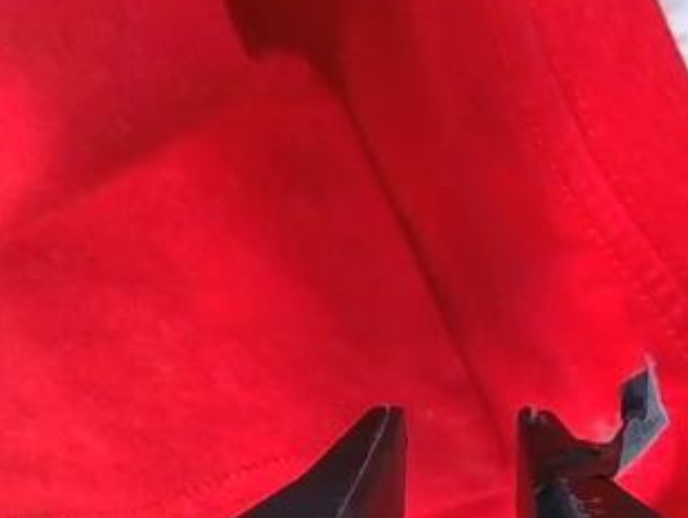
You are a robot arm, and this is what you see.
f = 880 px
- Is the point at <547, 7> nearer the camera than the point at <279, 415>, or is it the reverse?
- The point at <547, 7>, it seems.
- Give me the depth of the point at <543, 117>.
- It's roughly 14 cm from the lens.
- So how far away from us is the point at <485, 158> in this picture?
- The depth is 14 cm.
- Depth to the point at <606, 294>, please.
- Somewhere near 15 cm.
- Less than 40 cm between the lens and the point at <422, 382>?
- Yes
